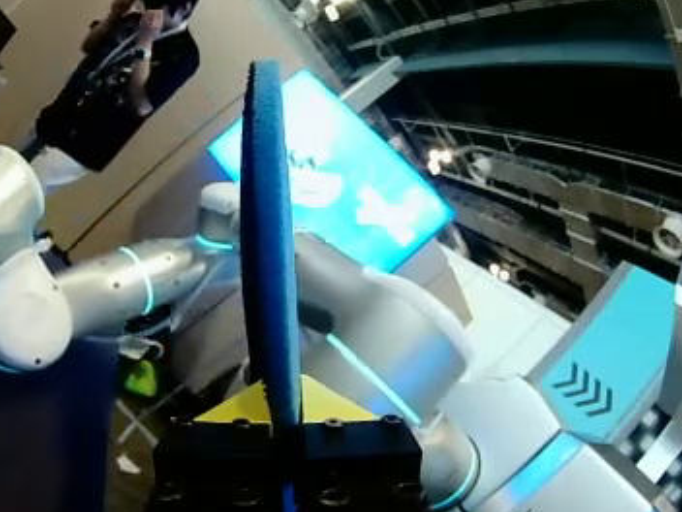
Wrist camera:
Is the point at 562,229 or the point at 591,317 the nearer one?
The point at 591,317 is in front.
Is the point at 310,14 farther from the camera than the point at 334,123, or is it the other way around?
That's the point at 310,14.
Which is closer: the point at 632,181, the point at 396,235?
The point at 396,235 is closer.
